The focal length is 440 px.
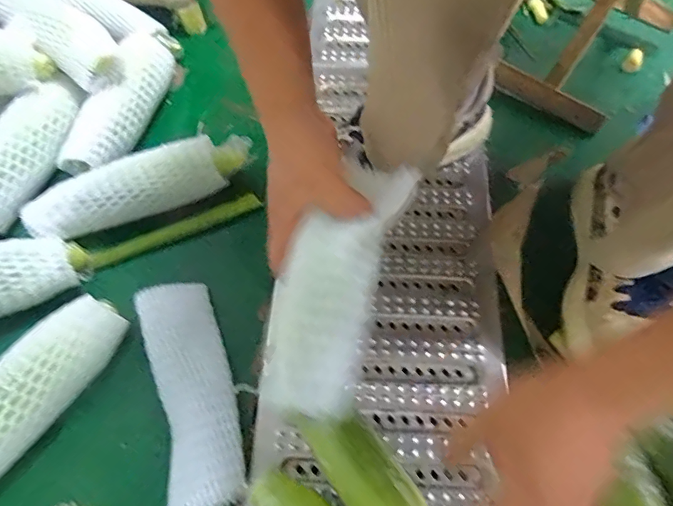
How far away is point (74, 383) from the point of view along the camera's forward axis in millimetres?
420

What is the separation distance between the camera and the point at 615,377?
0.834 feet

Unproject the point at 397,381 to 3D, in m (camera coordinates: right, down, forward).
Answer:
(0.062, 0.130, 0.443)

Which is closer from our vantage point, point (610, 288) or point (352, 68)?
point (610, 288)

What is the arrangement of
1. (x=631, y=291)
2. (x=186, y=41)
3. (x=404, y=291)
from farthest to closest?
(x=186, y=41), (x=404, y=291), (x=631, y=291)

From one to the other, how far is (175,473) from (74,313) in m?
0.18

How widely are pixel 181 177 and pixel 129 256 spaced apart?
0.11m

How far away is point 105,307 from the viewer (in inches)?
17.77

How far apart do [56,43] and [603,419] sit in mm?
660

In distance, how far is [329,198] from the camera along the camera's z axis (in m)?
0.34

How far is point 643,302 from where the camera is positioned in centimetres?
39.0

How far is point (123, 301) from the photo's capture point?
0.51 m

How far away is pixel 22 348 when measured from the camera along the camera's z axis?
16.29 inches

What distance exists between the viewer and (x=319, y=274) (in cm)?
31.5

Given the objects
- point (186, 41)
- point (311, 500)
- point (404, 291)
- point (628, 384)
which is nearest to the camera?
point (628, 384)

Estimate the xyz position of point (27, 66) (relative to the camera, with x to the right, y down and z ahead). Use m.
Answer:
(-0.350, -0.212, 0.533)

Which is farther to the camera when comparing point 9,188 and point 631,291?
point 9,188

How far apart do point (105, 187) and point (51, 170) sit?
12.0 centimetres

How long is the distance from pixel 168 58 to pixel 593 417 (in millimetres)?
637

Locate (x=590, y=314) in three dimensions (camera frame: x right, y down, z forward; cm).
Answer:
(25.0, 6.0, 41.9)

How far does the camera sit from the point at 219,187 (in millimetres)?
539

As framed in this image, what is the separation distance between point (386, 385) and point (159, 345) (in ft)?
0.75

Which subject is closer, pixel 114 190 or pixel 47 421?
pixel 47 421
